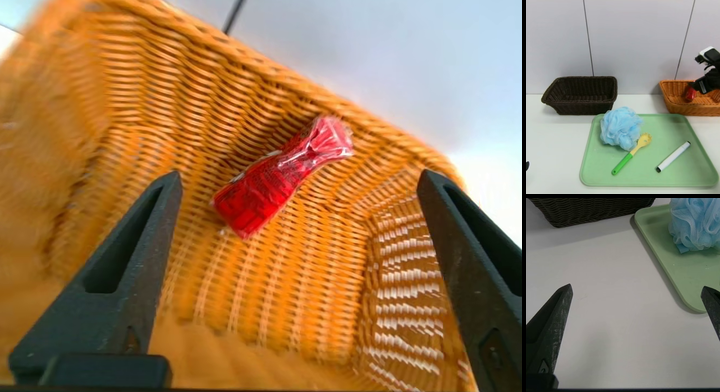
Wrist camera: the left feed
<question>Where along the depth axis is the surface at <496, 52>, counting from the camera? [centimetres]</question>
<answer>19.7</answer>
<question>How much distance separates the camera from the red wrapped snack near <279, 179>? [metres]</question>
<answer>0.209</answer>
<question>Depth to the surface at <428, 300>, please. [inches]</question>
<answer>9.8</answer>
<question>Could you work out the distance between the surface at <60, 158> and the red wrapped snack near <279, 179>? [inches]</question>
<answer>4.9</answer>
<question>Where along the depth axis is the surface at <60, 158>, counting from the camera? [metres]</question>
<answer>0.208</answer>
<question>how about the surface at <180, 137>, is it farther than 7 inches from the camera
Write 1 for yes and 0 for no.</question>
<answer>1</answer>
